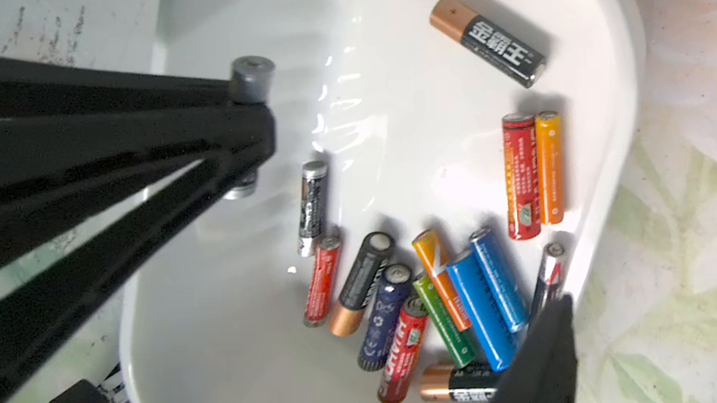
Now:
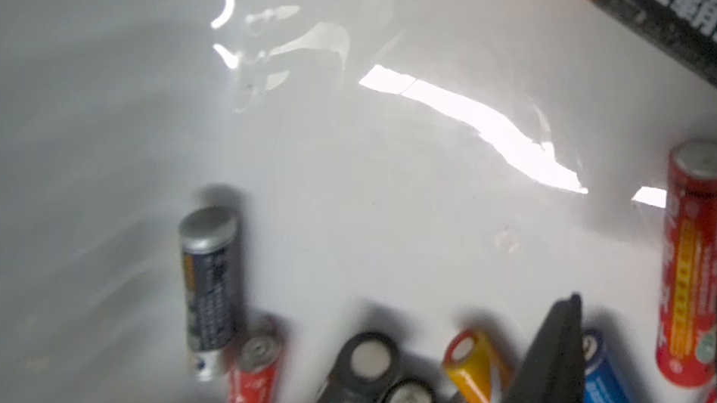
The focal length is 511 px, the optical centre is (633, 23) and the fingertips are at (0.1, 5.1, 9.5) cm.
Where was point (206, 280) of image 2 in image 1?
[310, 194]
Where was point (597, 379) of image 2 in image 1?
[482, 245]
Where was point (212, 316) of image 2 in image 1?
[311, 215]
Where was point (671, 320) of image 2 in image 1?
[509, 201]
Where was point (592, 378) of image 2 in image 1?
[478, 243]
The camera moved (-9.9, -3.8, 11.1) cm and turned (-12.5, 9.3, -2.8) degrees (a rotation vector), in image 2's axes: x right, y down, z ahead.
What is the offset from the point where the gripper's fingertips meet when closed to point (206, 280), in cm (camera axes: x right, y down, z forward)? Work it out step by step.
Same point in image 1: (310, 194)
Lens distortion: small
Corrected for the turn = (310, 194) rotated by (12.5, -9.3, 2.8) degrees = (193, 71)
Shift in y = 71 − 280 = -209 px
Pixels from centre = 71 − 23 = 48 px
Depth = (focal length × move down − pixels from centre × move ahead) ÷ shift = (511 × (-3.8) − 48 × 11.1) ÷ (-209) = (-1941.8 − 532.8) ÷ (-209) = -2474.6 ÷ (-209) = 11.8 cm
Right of the camera ≈ -9.9 cm
Down from the camera ≈ 5.6 cm
Offset = (right, down, depth) − fingertips = (-9.9, 5.6, 11.8) − (0.1, 5.1, 9.5) = (-10.0, 0.5, 2.3) cm
Between the fingers? no
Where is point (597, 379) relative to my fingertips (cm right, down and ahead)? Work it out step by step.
Same point in image 1: (482, 245)
Lens distortion: small
Corrected for the turn = (482, 245) rotated by (12.5, -9.3, 2.8) degrees = (392, 122)
Shift in y = 122 − 379 = -257 px
Pixels from centre = 122 − 23 = 99 px
Depth = (focal length × move down − pixels from centre × move ahead) ÷ shift = (511 × (-3.8) − 99 × 11.1) ÷ (-257) = (-1941.8 − 1098.9) ÷ (-257) = -3040.7 ÷ (-257) = 11.8 cm
Right of the camera ≈ -0.8 cm
Down from the camera ≈ 7.7 cm
Offset = (right, down, depth) − fingertips = (-0.8, 7.7, 11.8) − (0.1, 5.1, 9.5) = (-0.9, 2.6, 2.3) cm
Between the fingers? no
